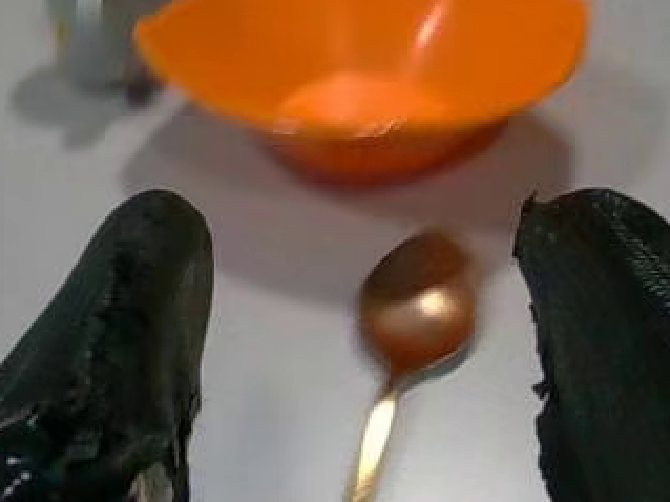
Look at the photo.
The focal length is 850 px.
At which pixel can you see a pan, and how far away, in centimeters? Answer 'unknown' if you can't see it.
unknown
Find a spoon and give the pixel. Answer 'unknown' if you can't see it.
(391, 372)
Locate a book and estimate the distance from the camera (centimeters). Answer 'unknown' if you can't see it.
unknown
